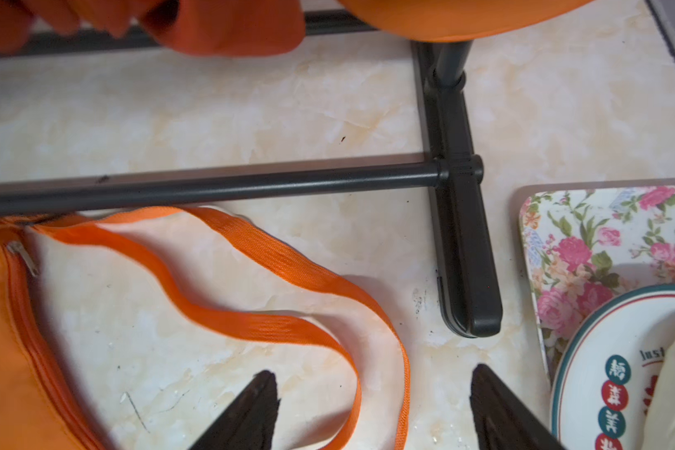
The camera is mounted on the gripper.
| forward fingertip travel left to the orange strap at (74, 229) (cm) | 15 |
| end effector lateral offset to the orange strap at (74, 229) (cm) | left 27 |
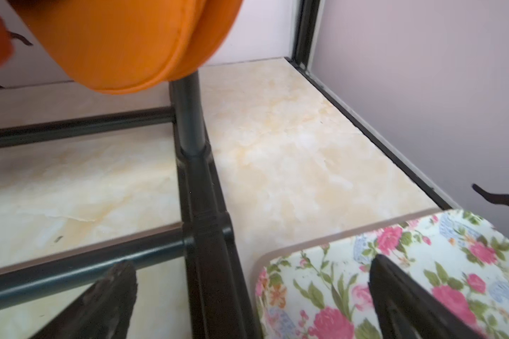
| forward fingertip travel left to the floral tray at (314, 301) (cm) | 4 |
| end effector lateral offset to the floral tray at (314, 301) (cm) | right 4 |
